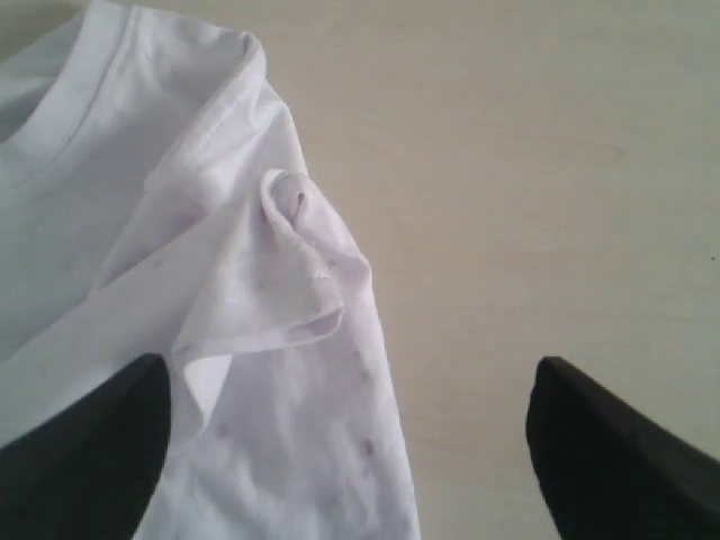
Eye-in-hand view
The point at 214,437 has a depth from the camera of 18.3 cm.
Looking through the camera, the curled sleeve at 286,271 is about 19.3 cm away.
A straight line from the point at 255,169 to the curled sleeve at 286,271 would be 5.1 cm long.
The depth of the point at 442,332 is 22.5 cm.
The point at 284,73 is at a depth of 24.3 cm.
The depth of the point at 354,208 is 23.3 cm.
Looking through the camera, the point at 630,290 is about 22.9 cm away.
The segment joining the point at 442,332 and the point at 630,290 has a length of 7.9 cm.
